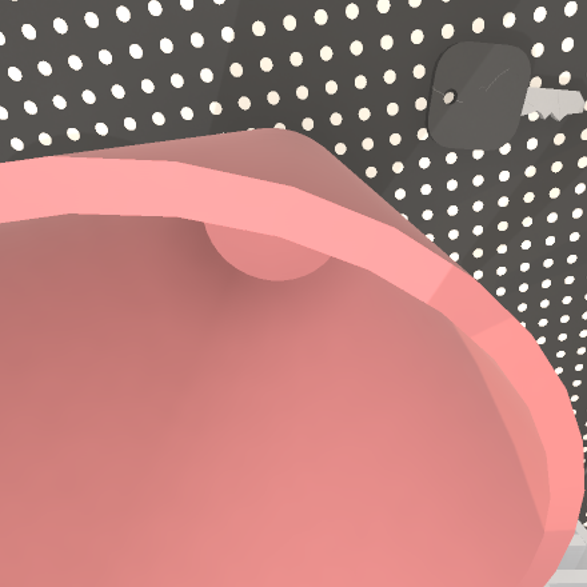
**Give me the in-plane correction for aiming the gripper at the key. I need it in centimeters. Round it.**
right: 5 centimeters, up: 8 centimeters

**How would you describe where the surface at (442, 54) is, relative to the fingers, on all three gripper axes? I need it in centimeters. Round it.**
right: 4 centimeters, up: 9 centimeters, forward: 2 centimeters

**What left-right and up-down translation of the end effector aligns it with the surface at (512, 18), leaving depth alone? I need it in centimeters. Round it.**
right: 5 centimeters, up: 10 centimeters

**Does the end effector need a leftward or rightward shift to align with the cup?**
left

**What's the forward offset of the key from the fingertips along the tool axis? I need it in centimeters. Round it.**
about 2 centimeters

